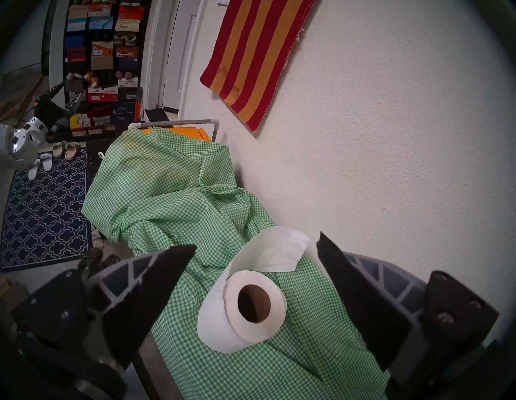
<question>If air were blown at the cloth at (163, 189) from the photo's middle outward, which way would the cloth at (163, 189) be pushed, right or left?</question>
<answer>left</answer>
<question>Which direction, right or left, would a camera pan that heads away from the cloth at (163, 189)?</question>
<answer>right</answer>
